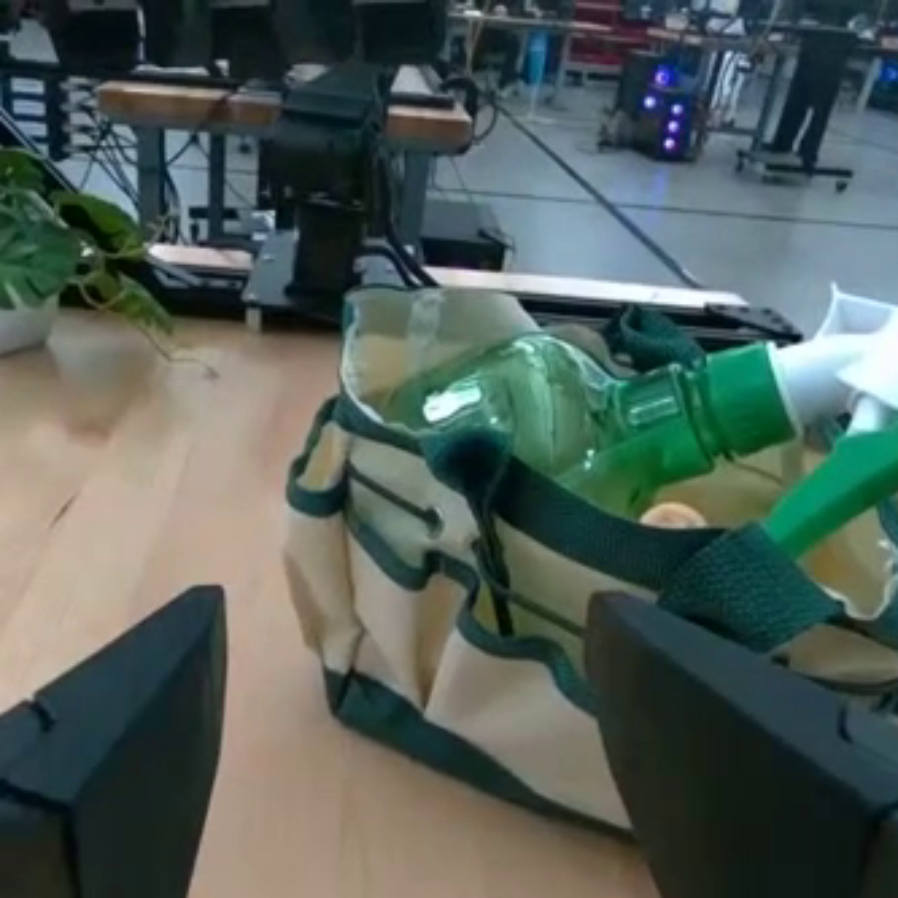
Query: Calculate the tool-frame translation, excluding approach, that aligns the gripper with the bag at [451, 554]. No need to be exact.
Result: 2 cm to the right / 6 cm down
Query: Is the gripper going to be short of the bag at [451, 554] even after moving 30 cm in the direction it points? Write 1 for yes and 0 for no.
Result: 0
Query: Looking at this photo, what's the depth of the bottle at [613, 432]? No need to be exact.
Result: 26 cm
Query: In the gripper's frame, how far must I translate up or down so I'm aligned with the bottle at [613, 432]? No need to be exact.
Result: 2 cm down
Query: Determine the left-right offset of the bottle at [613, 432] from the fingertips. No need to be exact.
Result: 7 cm to the right
